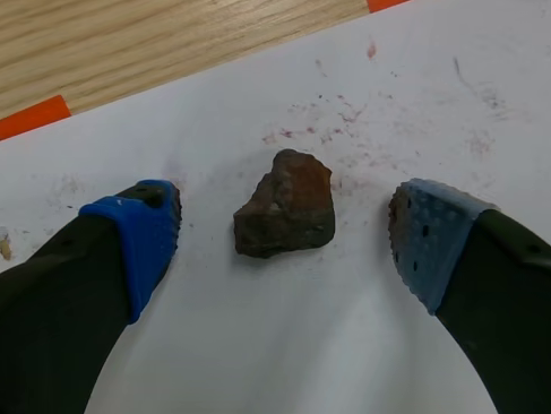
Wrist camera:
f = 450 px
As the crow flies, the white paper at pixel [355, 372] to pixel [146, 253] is 70 millimetres.
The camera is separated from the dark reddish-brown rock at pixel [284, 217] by 107 millimetres.
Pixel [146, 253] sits 109 millimetres from the camera.
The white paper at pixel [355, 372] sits 132 millimetres from the camera.
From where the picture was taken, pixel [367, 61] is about 120 millimetres away.
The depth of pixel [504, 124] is 126 millimetres.
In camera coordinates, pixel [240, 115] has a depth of 119 millimetres.
